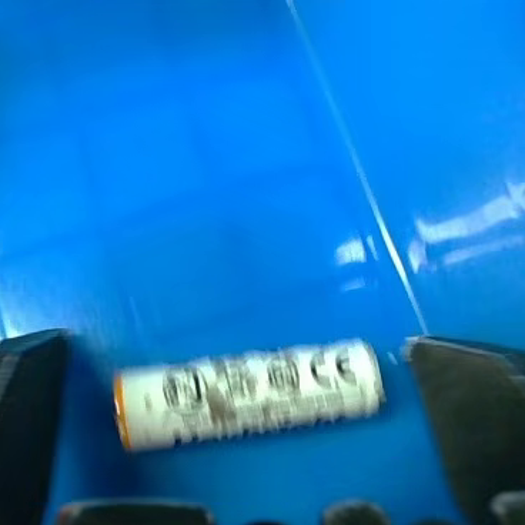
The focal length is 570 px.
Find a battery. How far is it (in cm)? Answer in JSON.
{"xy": [250, 393], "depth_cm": 9.9}
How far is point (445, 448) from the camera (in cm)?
8.9
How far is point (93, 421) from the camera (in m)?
0.104
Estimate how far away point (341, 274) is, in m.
0.111
